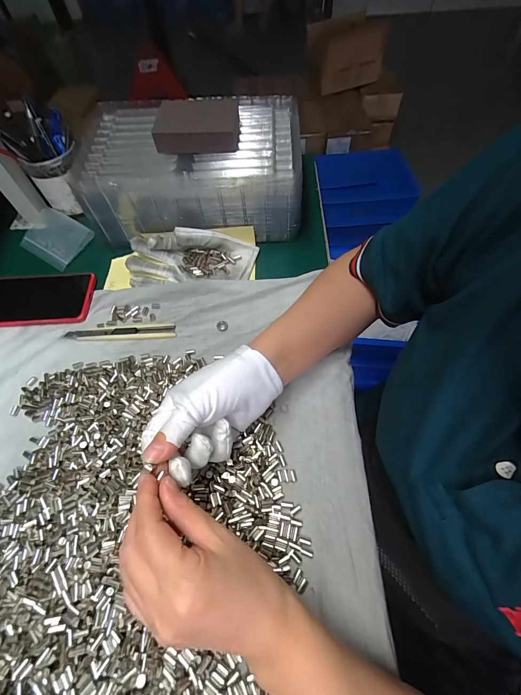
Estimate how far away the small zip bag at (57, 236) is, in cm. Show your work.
Edge pixels: (34, 224), (79, 253)
Physical size across the view ~ 8.2 cm
Apparent size = sqrt((79 - 34)**2 + (253 - 224)**2) = 54 px
Focal length ~ 320 px
Distance from the camera = focal length * physical size / apparent size = 320 * 8.2 / 54 = 48.6 cm
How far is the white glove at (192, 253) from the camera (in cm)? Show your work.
Edge pixels: (126, 258), (259, 250)
Physical size across the view ~ 17.8 cm
Apparent size = sqrt((259 - 126)**2 + (258 - 250)**2) = 133 px
Distance from the camera = focal length * physical size / apparent size = 320 * 17.8 / 133 = 42.8 cm
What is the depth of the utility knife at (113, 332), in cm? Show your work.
Edge pixels: (63, 335), (175, 330)
Physical size across the view ~ 14.0 cm
Apparent size = sqrt((175 - 63)**2 + (335 - 330)**2) = 112 px
Distance from the camera = focal length * physical size / apparent size = 320 * 14.0 / 112 = 40.0 cm
